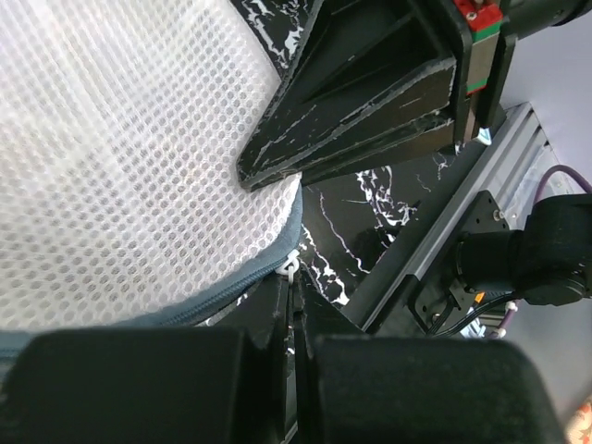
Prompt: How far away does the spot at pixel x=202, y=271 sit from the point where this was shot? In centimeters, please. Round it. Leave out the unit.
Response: 12

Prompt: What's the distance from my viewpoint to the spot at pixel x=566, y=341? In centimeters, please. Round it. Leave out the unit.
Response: 51

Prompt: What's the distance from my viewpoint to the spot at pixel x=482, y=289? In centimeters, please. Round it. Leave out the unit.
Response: 38

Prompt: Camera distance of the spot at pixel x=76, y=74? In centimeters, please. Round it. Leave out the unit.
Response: 13

